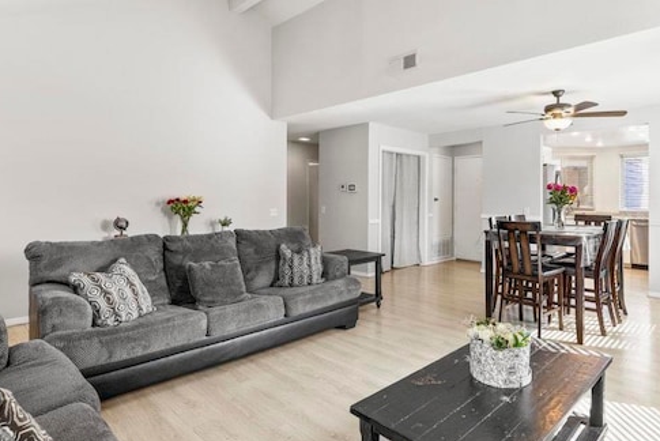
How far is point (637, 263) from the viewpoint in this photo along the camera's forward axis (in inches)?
273

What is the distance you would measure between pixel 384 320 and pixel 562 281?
179cm

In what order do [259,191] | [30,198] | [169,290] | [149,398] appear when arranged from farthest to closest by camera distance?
1. [259,191]
2. [30,198]
3. [169,290]
4. [149,398]

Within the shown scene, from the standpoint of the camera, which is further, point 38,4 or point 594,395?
point 38,4

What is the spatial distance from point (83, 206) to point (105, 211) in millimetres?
213

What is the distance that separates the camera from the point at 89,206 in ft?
15.9

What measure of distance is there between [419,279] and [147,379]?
4300 millimetres

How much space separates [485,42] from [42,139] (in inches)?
176

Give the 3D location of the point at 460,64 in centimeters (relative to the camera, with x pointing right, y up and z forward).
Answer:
(125, 149, 387)

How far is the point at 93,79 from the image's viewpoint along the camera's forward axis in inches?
188

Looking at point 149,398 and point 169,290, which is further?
point 169,290

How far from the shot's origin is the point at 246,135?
5999 mm

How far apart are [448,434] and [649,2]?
3194mm

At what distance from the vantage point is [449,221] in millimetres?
8206

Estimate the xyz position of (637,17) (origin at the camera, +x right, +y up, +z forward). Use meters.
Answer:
(2.21, 1.46, 2.79)

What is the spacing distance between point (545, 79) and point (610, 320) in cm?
253

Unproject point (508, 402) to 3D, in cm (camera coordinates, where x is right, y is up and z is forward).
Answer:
(72, -73, 166)

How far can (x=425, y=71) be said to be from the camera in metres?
4.19

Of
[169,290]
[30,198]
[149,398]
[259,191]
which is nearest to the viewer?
[149,398]

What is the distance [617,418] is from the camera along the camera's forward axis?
7.62 feet

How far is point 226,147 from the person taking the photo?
581cm

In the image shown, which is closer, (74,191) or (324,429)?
(324,429)

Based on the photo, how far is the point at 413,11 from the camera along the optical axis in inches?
170
